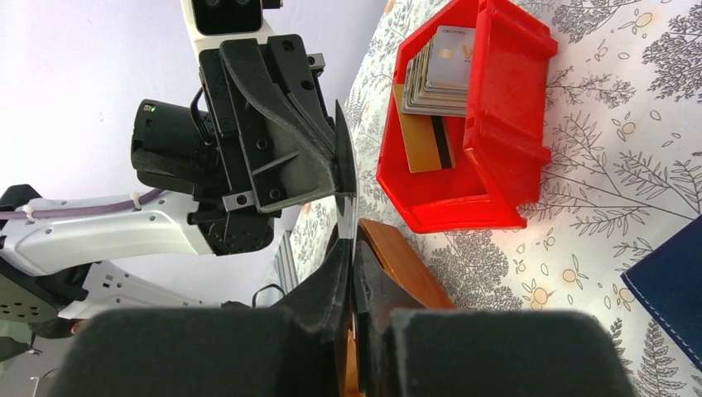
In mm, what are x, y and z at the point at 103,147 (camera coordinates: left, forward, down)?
(477, 675, -105)

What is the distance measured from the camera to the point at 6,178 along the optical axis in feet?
2.14

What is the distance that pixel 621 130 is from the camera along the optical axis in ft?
0.72

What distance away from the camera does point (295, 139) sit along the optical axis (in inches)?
6.81

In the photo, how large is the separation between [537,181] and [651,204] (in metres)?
0.07

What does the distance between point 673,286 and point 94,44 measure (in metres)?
0.79

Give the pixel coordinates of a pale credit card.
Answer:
(346, 217)

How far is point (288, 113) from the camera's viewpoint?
17.6cm

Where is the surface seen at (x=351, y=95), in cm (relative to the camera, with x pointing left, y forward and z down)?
(0.6, 68.4, -20.5)

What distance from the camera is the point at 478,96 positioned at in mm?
228

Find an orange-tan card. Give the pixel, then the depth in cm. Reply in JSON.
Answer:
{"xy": [424, 141], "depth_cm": 33.8}

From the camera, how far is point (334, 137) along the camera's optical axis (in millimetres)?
164

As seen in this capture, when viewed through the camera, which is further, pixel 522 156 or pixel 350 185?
pixel 522 156

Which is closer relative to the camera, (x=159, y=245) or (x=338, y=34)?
(x=159, y=245)

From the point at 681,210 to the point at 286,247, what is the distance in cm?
71.1

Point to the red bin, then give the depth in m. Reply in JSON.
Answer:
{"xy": [497, 108], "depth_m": 0.240}

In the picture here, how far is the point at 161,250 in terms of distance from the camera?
1.138 ft

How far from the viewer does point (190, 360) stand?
3.0 centimetres

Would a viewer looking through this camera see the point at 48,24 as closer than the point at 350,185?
No

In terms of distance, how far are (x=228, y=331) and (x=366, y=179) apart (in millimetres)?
500
